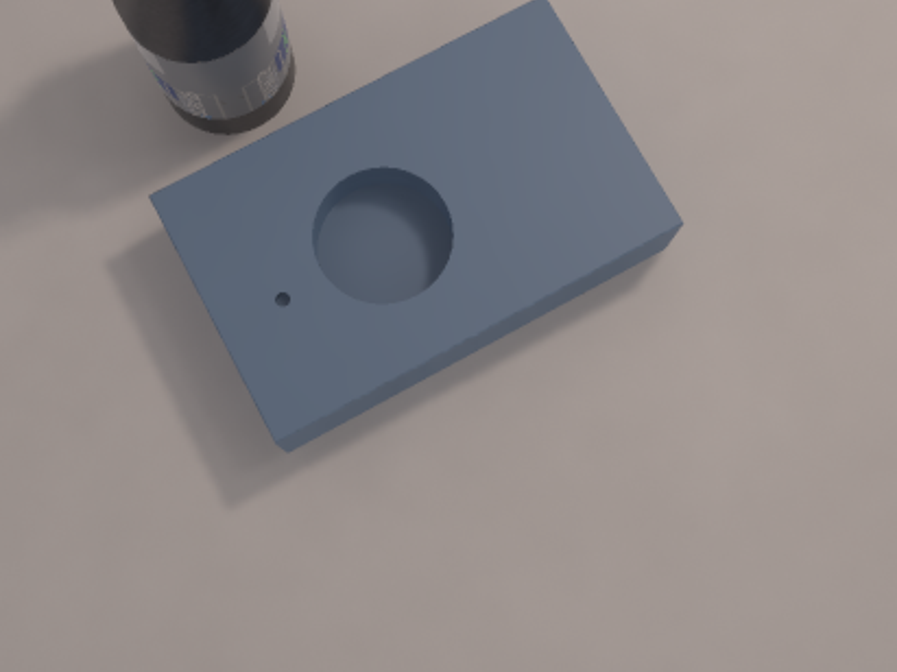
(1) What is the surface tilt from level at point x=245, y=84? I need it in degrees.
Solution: 90 deg
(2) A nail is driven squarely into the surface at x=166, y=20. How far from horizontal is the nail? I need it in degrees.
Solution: 22 deg
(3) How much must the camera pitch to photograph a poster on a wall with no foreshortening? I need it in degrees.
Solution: 80 deg
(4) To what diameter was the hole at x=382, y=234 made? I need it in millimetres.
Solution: 40 mm
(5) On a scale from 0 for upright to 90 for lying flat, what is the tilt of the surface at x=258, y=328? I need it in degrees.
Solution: 90 deg
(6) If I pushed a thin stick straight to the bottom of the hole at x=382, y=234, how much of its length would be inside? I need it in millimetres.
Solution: 17 mm
